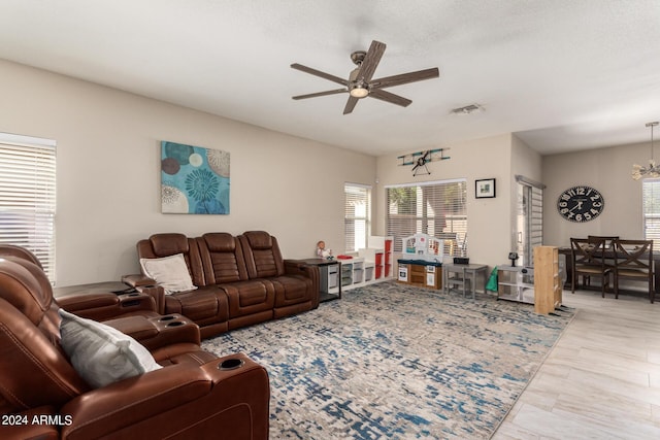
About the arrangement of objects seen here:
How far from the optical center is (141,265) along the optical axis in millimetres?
3344

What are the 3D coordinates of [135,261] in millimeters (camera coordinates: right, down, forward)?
(-2261, 480, 3637)

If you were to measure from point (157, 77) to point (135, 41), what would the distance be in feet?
2.22

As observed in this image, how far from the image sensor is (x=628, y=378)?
2.49 metres

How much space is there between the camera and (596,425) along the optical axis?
1931 mm

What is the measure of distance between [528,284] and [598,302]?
3.67 ft

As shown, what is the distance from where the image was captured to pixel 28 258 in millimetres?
2209

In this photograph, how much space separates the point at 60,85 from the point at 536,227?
26.0 ft

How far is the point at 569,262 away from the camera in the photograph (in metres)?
5.83

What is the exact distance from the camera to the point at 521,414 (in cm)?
204

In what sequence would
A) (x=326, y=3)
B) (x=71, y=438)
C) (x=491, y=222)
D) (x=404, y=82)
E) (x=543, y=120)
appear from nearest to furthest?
(x=71, y=438) → (x=326, y=3) → (x=404, y=82) → (x=543, y=120) → (x=491, y=222)

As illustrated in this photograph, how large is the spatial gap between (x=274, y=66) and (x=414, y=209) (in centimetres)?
434

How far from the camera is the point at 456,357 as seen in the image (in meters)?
2.89

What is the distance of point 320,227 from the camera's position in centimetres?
575

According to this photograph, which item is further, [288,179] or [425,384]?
[288,179]

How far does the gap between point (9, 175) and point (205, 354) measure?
2759mm

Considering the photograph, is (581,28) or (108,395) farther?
(581,28)

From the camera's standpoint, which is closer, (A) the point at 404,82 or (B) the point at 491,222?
(A) the point at 404,82

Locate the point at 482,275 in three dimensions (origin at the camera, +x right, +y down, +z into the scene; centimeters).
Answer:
(261, 95, 536)

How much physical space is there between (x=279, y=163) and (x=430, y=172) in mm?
2966

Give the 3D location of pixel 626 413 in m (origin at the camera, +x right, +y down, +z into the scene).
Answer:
(1.94, 1.27, 2.05)

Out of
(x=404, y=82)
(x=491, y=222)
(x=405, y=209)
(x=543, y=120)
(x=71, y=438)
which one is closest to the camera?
(x=71, y=438)

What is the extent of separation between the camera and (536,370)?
2631 millimetres
